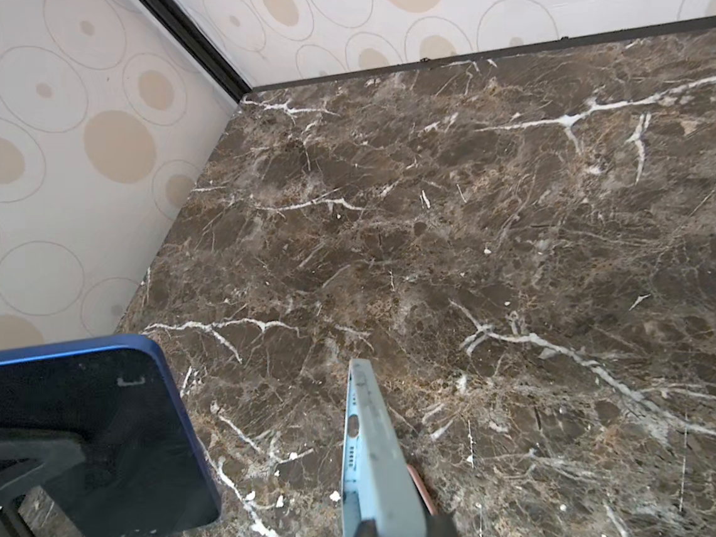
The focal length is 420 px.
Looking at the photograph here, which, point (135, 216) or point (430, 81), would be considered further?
point (135, 216)

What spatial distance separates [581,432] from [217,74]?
2.684 feet

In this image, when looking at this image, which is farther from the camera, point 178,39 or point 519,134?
point 178,39

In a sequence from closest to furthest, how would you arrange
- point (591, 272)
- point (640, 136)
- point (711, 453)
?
1. point (711, 453)
2. point (591, 272)
3. point (640, 136)

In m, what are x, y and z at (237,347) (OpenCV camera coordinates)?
(-0.143, 0.092, 0.528)

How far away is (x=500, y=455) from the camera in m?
0.31

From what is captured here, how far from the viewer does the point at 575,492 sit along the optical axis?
0.27 metres

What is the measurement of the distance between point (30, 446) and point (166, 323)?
0.46 meters

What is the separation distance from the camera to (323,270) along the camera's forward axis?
507 millimetres

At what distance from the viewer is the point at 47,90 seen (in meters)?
0.68

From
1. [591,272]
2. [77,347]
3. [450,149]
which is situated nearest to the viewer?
[77,347]

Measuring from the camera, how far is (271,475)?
0.42 metres

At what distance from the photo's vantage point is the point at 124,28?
29.22 inches

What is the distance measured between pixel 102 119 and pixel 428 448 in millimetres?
696

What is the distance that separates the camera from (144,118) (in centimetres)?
77.4

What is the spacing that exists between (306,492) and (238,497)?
84mm

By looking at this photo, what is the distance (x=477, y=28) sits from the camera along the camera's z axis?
1.767ft

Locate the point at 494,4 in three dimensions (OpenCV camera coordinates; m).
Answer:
(0.165, -0.291, 0.503)

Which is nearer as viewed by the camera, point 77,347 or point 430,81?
point 77,347

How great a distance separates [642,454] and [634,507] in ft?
0.11

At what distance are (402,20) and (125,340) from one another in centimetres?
54.5

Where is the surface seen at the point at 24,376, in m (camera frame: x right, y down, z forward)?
(-0.130, 0.041, 0.181)

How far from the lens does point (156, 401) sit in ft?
0.66
